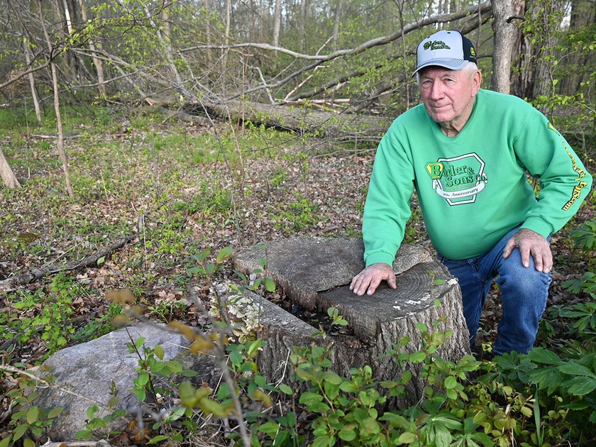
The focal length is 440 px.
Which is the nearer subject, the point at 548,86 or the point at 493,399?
the point at 493,399

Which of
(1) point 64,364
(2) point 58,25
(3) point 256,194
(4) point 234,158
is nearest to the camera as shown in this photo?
(1) point 64,364

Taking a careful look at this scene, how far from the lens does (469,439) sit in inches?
61.2

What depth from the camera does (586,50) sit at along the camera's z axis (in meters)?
4.61

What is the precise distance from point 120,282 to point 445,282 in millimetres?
3102

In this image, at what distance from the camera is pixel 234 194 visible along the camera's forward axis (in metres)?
6.06

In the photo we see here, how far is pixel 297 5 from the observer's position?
24.5 meters

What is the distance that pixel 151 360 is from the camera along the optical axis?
1761 millimetres

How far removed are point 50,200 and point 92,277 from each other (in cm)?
271

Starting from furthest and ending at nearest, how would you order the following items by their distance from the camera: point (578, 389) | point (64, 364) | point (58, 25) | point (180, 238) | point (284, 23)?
point (284, 23)
point (58, 25)
point (180, 238)
point (64, 364)
point (578, 389)

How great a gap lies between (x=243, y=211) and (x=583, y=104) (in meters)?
3.88

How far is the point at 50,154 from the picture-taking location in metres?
8.93

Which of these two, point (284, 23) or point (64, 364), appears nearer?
point (64, 364)

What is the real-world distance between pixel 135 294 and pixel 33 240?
2.22 metres

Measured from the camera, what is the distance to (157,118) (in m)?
11.3

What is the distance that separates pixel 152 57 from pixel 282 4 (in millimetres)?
17469

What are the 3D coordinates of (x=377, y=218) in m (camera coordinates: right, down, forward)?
(0.46, -0.03, 2.57)

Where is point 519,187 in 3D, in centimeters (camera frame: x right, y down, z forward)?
(130, -21, 258)

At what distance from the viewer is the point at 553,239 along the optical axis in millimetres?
4539

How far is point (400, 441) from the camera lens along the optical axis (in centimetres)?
142

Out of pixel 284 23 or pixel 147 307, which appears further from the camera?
pixel 284 23

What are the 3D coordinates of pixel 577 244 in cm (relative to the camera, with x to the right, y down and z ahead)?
(225, 17, 355)

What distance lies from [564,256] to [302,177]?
12.5 feet
